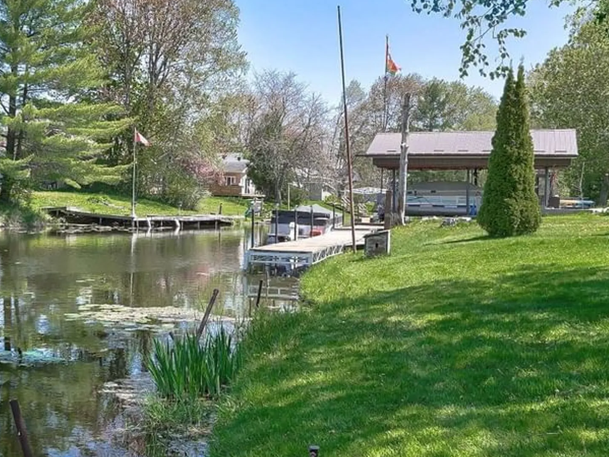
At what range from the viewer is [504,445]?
576 centimetres

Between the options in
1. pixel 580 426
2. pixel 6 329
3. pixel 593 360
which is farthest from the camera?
pixel 6 329

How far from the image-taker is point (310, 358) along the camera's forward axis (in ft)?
30.1

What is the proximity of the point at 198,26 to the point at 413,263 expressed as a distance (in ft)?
137

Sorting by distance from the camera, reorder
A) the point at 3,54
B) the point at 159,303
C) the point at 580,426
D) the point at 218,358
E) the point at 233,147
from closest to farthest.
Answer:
the point at 580,426
the point at 218,358
the point at 159,303
the point at 3,54
the point at 233,147

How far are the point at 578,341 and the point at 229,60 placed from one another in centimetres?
5012

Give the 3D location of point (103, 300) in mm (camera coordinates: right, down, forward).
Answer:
(-4473, 1589, 16684)

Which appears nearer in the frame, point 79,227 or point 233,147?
point 79,227

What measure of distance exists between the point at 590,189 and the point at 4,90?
3817 centimetres

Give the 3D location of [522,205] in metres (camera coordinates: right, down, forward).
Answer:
(5.14, -0.58, 20.75)

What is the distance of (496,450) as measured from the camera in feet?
18.6

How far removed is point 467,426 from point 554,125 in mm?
45531

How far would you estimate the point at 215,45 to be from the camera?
55.6 metres

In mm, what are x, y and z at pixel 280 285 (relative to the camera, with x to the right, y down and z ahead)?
(-689, 1384, 19408)

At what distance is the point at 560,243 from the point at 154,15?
138ft

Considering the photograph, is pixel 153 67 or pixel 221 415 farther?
pixel 153 67

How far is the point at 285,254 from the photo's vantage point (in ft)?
72.1

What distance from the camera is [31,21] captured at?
1715 inches

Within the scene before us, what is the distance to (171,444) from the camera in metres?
7.71

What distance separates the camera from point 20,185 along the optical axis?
43.6 m

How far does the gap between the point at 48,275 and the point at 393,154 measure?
18598 mm

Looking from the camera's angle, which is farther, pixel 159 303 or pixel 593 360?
pixel 159 303

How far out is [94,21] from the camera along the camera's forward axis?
51222 millimetres
